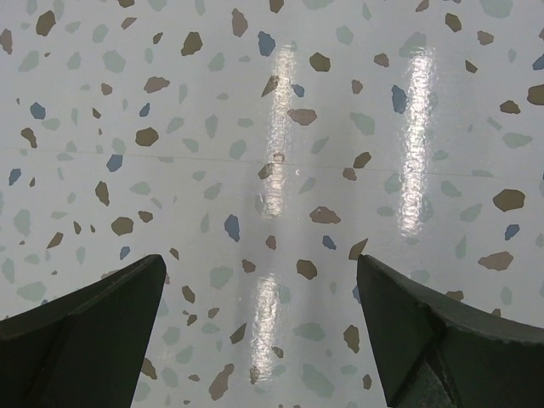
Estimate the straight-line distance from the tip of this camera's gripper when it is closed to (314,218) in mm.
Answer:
93

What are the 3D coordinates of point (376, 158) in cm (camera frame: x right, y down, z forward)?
(6.8, -3.3, 22.7)

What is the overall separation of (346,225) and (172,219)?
129 mm

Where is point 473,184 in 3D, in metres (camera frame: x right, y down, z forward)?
(0.130, -0.014, 0.217)

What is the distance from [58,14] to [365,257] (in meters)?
0.304

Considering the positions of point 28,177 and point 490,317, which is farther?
point 28,177

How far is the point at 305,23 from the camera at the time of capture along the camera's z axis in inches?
9.21

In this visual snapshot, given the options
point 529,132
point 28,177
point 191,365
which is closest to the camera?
point 529,132

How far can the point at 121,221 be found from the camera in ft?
0.839

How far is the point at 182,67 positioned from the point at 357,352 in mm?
243

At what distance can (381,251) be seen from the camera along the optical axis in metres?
0.226

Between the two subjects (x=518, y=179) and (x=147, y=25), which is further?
(x=147, y=25)

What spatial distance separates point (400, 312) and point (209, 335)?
0.183 m

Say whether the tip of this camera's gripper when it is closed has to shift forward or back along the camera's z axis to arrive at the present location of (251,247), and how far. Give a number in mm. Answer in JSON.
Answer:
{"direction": "forward", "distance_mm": 92}

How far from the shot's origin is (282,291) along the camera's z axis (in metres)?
0.237

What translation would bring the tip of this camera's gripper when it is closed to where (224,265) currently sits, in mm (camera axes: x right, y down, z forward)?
(-30, 19, 95)

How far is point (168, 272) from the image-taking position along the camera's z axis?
0.250 metres

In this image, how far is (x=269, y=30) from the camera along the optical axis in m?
0.238

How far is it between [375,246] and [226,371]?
0.142m

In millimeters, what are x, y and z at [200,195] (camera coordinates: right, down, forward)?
(-57, -8, 246)

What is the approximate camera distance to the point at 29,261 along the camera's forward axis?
0.880ft

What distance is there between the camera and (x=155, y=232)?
251 mm

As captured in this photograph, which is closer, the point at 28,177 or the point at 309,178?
the point at 309,178

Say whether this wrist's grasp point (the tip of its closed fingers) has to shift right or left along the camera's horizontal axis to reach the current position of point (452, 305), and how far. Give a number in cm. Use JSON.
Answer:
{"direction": "right", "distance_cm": 5.5}

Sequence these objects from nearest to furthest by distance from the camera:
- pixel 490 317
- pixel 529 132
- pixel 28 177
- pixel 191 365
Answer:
pixel 490 317 → pixel 529 132 → pixel 191 365 → pixel 28 177

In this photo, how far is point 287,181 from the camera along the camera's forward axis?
0.236m

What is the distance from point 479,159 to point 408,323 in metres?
0.170
